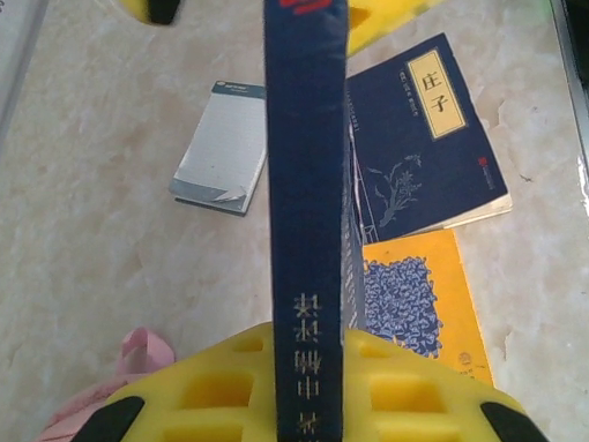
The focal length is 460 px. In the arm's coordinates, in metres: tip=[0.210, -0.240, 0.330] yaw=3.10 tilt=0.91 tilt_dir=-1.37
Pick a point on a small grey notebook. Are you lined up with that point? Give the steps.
Small grey notebook: pixel (223, 144)
Going straight down, the gripper lands at: (424, 381)
Gap right in the image ≈ -0.193 m
Gap up in the image ≈ 0.239 m
Image right, in the arm's axes = (cos(yaw), sin(yaw)) = (cos(3.10), sin(3.10)) = (-0.999, 0.042)
Image up, in the arm's axes = (-sin(yaw), cos(yaw)) = (-0.042, -0.999)
Move = gap right × image right + gap up × image up = -0.193 × (-0.999, 0.042) + 0.239 × (-0.042, -0.999) = (0.183, -0.247) m
Goal = tip + move = (0.210, -0.240) + (0.183, -0.247) = (0.393, -0.487) m
Distance to move = √(0.183² + (-0.247)²) = 0.307 m
Lined up (within 0.02 m)? 0.307 ≥ 0.02, so no
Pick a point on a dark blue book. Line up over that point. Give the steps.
Dark blue book: pixel (306, 135)
Going straight down, the gripper lands at: (424, 381)
Gap right in the image ≈ 0.014 m, ignoring height (the point only appears left of the landing spot because of the viewpoint)
Gap up in the image ≈ 0.019 m
Image right, in the arm's axes = (cos(yaw), sin(yaw)) = (cos(3.10), sin(3.10)) = (-0.999, 0.042)
Image up, in the arm's axes = (-sin(yaw), cos(yaw)) = (-0.042, -0.999)
Move = gap right × image right + gap up × image up = 0.014 × (-0.999, 0.042) + 0.019 × (-0.042, -0.999) = (-0.015, -0.018) m
Goal = tip + move = (0.210, -0.240) + (-0.015, -0.018) = (0.195, -0.258) m
Distance to move = √((-0.015)² + (-0.018)²) = 0.023 m
Lined up before the move (within 0.02 m)? 0.023 ≥ 0.02, so no
